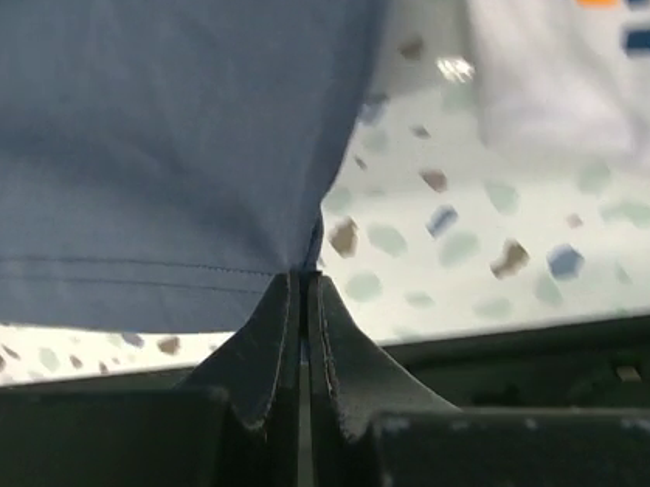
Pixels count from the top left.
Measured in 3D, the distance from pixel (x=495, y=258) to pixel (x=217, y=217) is 13 cm.
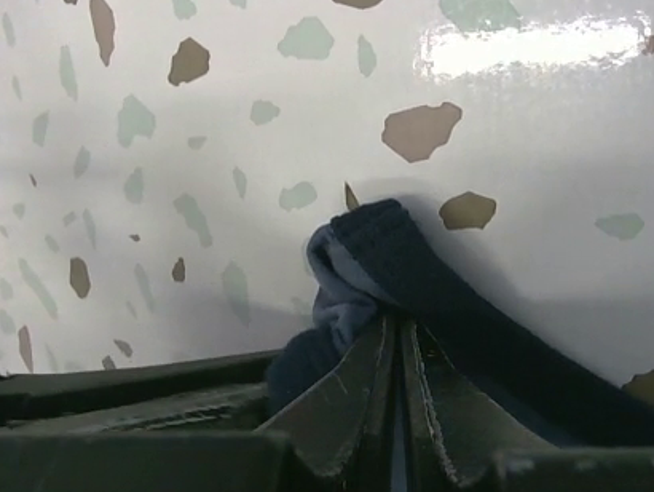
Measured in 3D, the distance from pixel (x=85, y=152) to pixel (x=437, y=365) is 17 cm.
